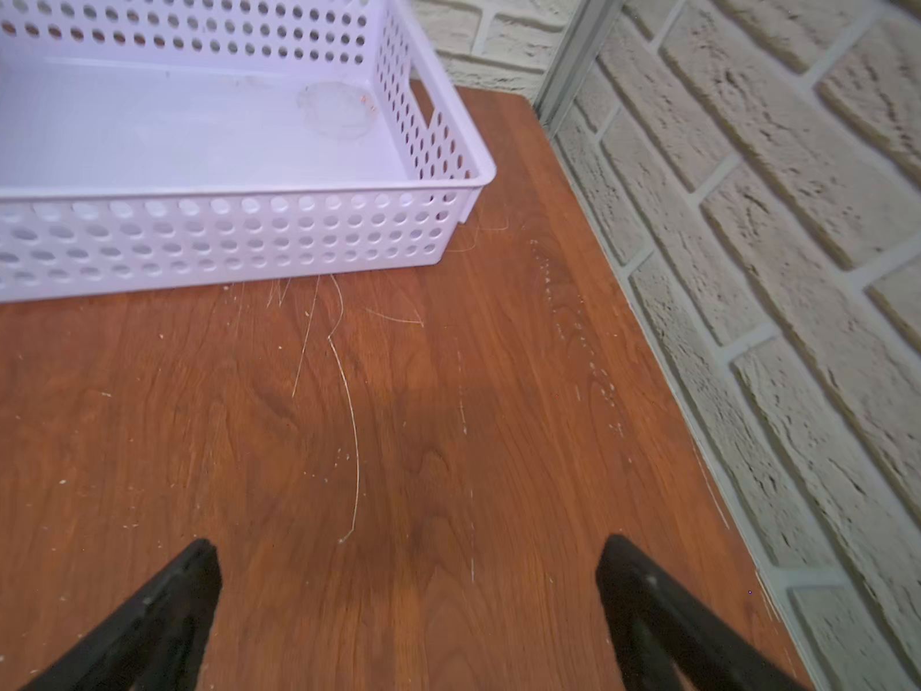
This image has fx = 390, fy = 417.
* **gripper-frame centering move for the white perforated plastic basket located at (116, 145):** 22 cm left, then 8 cm up
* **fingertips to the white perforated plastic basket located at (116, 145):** 34 cm
